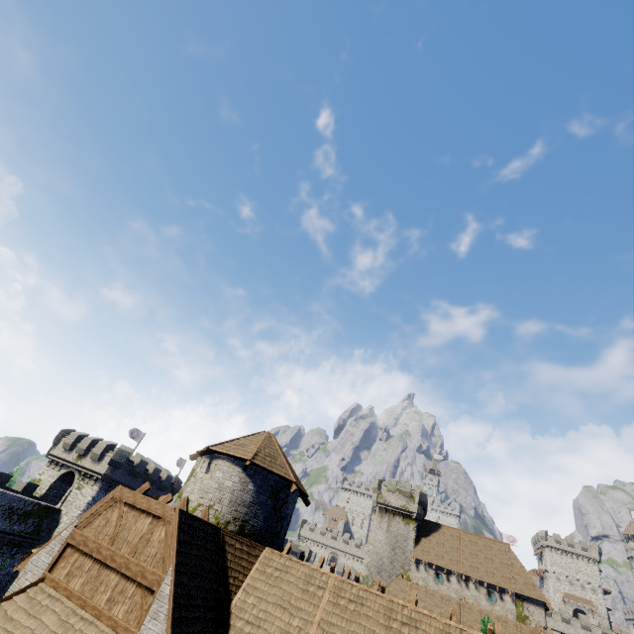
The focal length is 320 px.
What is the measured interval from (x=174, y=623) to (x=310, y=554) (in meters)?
65.6

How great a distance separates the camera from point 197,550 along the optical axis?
10.9 metres

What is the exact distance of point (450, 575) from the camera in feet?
135

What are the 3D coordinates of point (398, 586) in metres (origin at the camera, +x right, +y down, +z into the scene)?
(10.36, 34.22, 40.19)

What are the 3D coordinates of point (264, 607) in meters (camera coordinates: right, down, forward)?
(-1.85, 10.17, 11.09)

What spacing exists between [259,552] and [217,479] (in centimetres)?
342

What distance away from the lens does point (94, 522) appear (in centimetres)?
1125

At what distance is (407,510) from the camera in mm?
46688

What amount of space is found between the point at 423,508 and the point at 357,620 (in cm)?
4676

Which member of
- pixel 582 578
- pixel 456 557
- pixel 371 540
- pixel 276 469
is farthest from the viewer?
pixel 582 578

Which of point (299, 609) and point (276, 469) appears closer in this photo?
point (299, 609)

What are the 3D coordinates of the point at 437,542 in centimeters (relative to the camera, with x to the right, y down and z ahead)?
(1701, 3186, 4481)

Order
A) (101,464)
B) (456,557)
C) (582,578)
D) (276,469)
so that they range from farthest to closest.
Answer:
(582,578) > (456,557) > (101,464) > (276,469)

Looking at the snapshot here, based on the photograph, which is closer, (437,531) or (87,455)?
(87,455)

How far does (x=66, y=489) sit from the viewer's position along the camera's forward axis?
35406 millimetres

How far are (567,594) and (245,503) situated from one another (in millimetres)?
95992

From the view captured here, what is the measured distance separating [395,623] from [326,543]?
8049 cm

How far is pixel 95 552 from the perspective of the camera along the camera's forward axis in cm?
1043

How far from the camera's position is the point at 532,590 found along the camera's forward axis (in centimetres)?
3825

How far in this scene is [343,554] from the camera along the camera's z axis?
75.1 m

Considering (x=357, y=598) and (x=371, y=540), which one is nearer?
(x=357, y=598)

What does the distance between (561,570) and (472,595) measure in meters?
54.6

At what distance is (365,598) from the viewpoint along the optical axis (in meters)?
11.2
